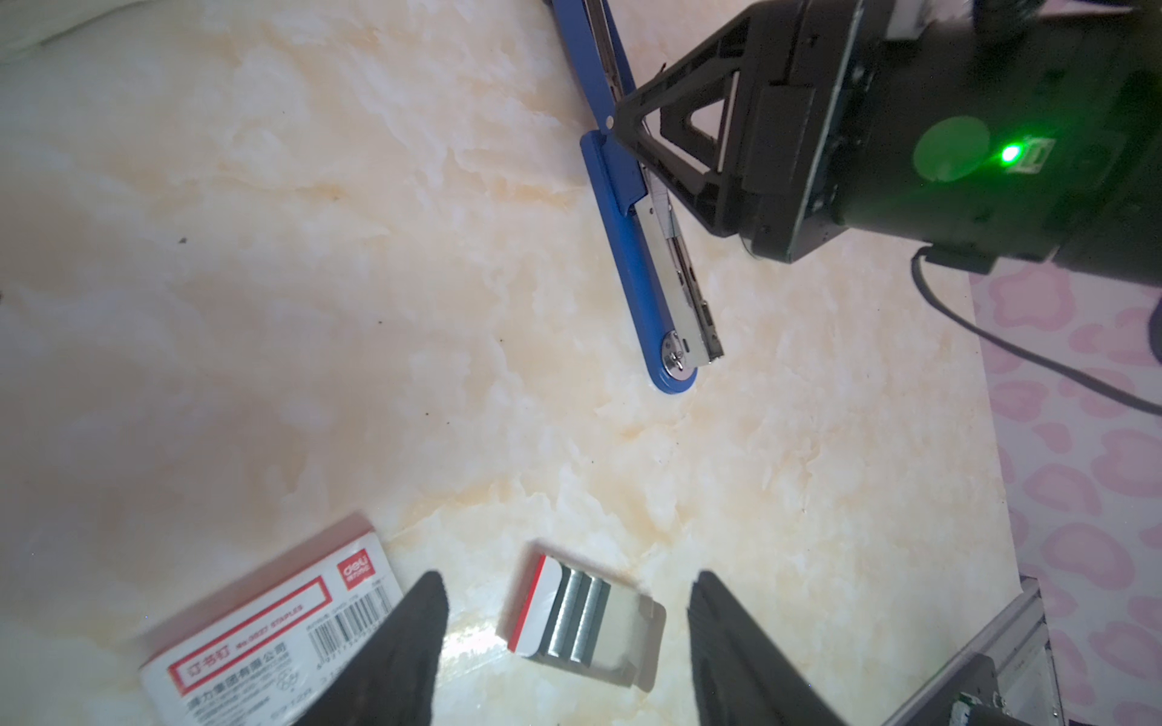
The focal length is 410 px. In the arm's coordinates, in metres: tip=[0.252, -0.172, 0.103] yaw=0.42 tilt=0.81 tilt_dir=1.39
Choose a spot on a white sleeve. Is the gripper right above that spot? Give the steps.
White sleeve: at (264, 634)
Going straight down, the gripper lands at: (447, 525)
Gap right in the picture ≈ -0.060 m
Gap up in the picture ≈ -0.025 m
Picture right, in the arm's axes = (cos(yaw), sin(yaw)) = (cos(0.42), sin(0.42)) = (0.913, 0.408)
Picture up, in the arm's axes = (-sin(yaw), cos(yaw)) = (-0.408, 0.913)
Move = gap right × picture right + gap up × picture up = -0.060 × (0.913, 0.408) + (-0.025) × (-0.408, 0.913) = (-0.045, -0.047) m
Goal = tip + move = (0.252, -0.172) + (-0.045, -0.047) = (0.207, -0.219) m
Distance to move = √((-0.045)² + (-0.047)²) = 0.065 m
Lined up (within 0.02 m)? 0.065 ≥ 0.02, so no
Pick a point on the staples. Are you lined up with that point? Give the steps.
Staples: at (581, 619)
Going straight down, the gripper lands at: (447, 525)
Gap right in the picture ≈ 0.065 m
Gap up in the picture ≈ -0.046 m
Picture right, in the arm's axes = (cos(yaw), sin(yaw)) = (cos(0.42), sin(0.42)) = (0.913, 0.408)
Picture up, in the arm's axes = (-sin(yaw), cos(yaw)) = (-0.408, 0.913)
Move = gap right × picture right + gap up × picture up = 0.065 × (0.913, 0.408) + (-0.046) × (-0.408, 0.913) = (0.078, -0.015) m
Goal = tip + move = (0.252, -0.172) + (0.078, -0.015) = (0.330, -0.187) m
Distance to move = √(0.078² + (-0.015)²) = 0.079 m
Lined up (within 0.02 m)? 0.079 ≥ 0.02, so no
